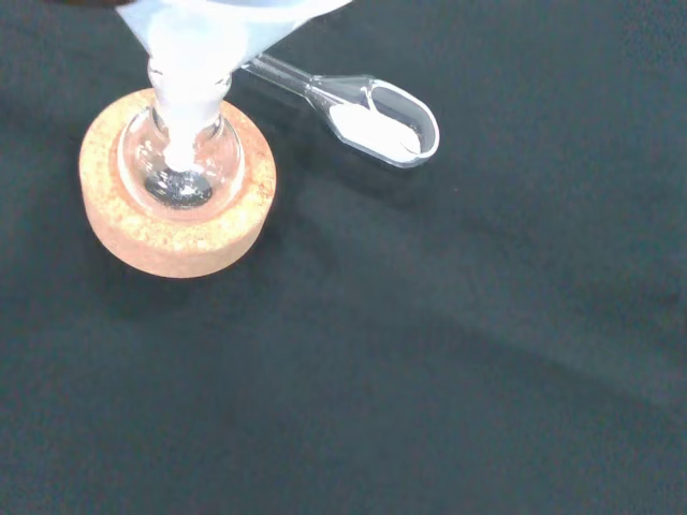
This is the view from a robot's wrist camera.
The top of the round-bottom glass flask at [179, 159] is 10.0 centimetres above the table.
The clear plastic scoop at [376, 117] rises 2.5 centimetres from the table.
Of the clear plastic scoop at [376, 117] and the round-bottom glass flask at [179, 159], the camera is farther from the clear plastic scoop.
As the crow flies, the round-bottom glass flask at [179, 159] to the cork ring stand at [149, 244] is 3.6 centimetres.
